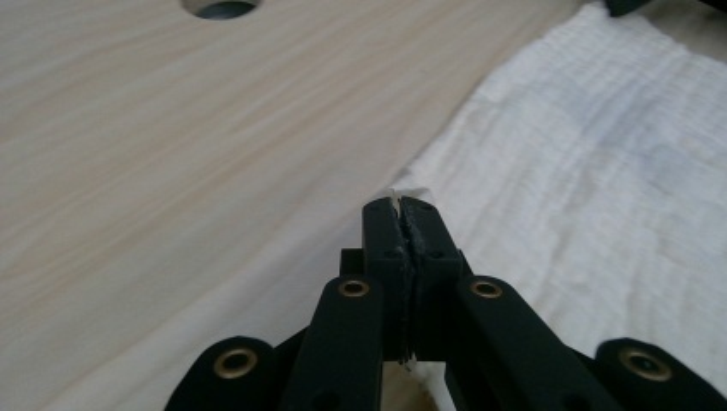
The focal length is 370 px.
Query: How much distance separates the camera from the spot at (426, 23)?
Result: 0.230 metres
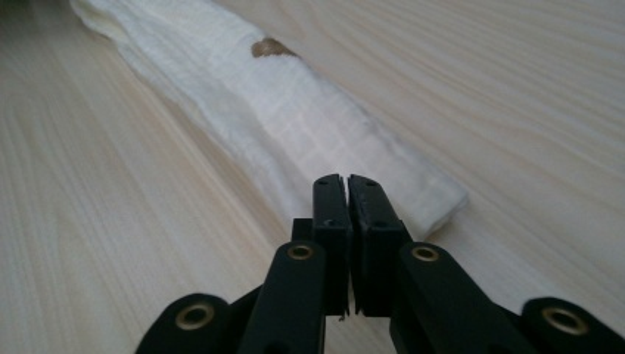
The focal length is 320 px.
Query: How much distance separates the camera from the spot at (24, 177)?
Result: 0.177 metres
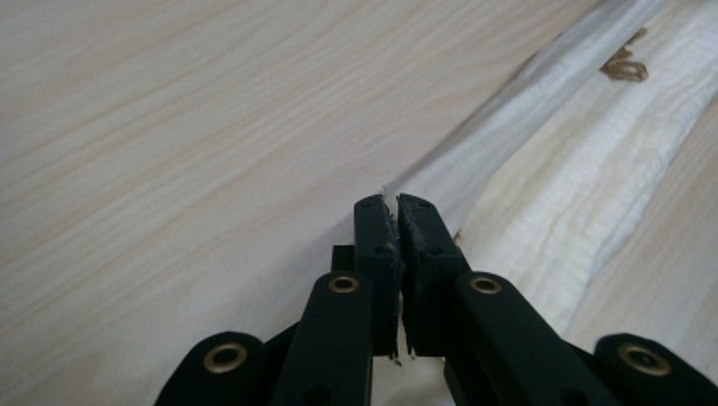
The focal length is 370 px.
Query: How much distance separates the camera from the spot at (110, 279)?
Result: 0.154 metres
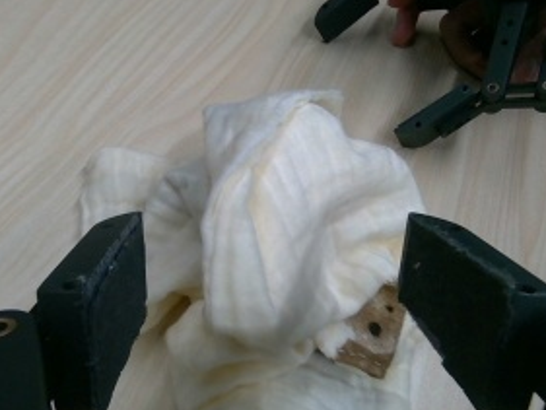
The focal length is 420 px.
Query: How much distance separates the camera from the spot at (35, 203)?
Result: 0.173 metres
